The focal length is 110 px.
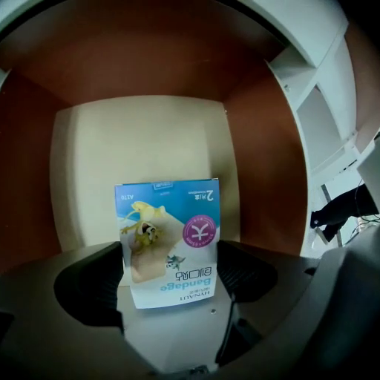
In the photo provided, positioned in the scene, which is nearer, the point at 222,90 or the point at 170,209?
the point at 170,209

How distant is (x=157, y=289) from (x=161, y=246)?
1.95 inches

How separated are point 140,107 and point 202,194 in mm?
163

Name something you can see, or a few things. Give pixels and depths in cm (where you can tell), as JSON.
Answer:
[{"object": "open drawer", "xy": [16, 179]}, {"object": "bandage packet", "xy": [168, 238], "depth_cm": 8.9}]

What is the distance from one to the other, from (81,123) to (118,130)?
0.073m

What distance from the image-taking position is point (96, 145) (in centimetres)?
12.7

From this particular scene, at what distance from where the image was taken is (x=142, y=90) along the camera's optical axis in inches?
5.06

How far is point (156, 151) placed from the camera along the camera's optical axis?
0.490 feet

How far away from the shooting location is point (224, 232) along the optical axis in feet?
0.571

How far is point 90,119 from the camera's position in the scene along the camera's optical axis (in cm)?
11.9

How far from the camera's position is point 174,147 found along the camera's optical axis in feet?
0.510

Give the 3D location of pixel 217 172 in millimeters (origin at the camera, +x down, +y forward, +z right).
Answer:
(-27, 171, 42)

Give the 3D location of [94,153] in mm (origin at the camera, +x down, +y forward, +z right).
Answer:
(-55, 126, -140)

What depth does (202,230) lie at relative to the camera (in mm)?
97

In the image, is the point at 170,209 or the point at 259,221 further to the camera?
the point at 259,221

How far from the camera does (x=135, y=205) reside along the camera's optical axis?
82mm

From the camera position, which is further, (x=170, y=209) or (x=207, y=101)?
(x=207, y=101)

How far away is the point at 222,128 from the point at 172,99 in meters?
0.095
